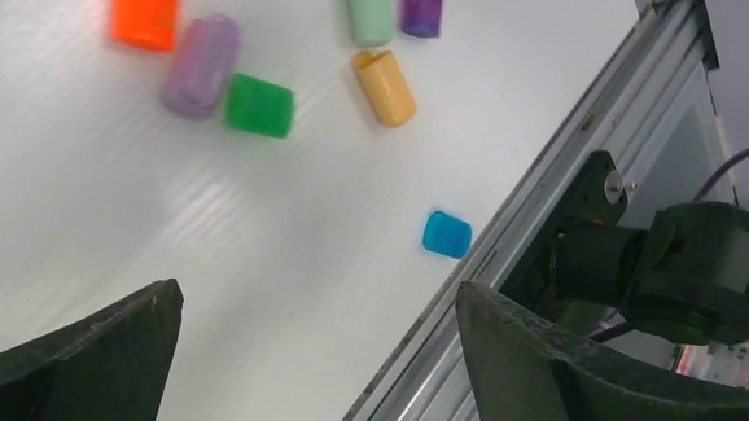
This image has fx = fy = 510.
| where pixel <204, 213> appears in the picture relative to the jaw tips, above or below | above |
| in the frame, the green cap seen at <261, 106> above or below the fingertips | above |
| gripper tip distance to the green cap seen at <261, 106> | 125 millimetres |
